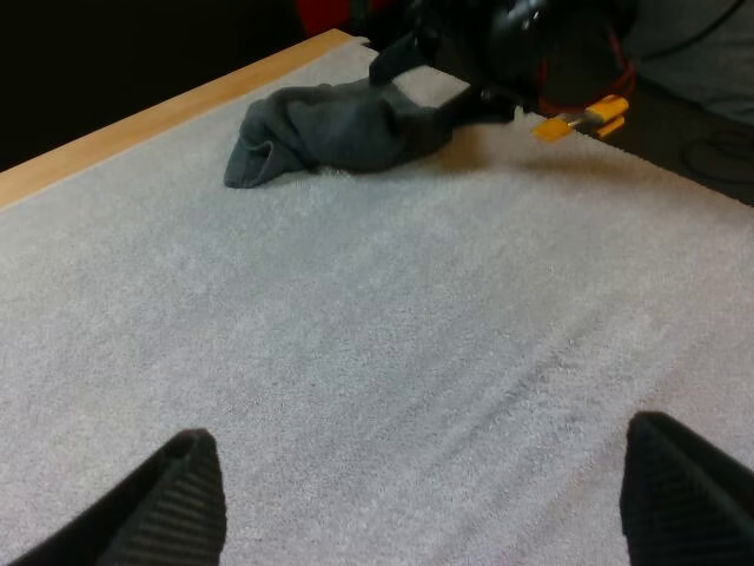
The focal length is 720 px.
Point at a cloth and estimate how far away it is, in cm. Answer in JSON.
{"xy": [355, 126], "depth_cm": 62.8}
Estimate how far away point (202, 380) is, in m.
0.494
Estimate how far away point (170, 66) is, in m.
1.214
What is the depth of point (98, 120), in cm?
109.9
